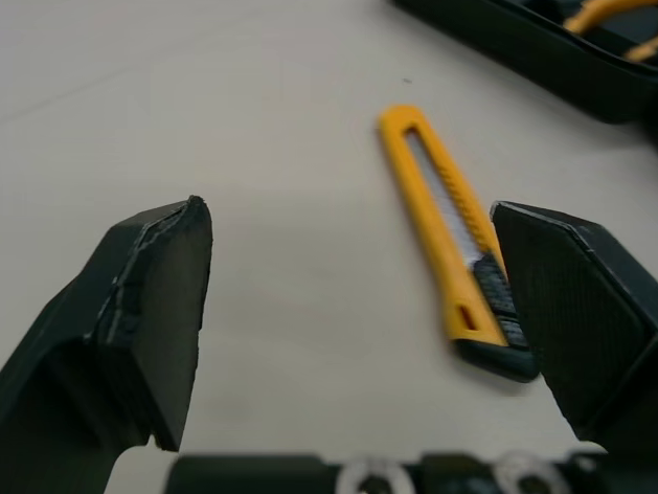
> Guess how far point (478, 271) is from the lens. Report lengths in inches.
~7.0 inches
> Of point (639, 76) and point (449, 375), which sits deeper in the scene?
point (639, 76)
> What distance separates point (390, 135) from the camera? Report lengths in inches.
~9.1 inches
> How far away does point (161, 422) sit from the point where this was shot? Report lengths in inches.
~2.5 inches
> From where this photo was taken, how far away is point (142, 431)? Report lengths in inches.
~2.5 inches
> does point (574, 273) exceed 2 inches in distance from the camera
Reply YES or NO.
YES
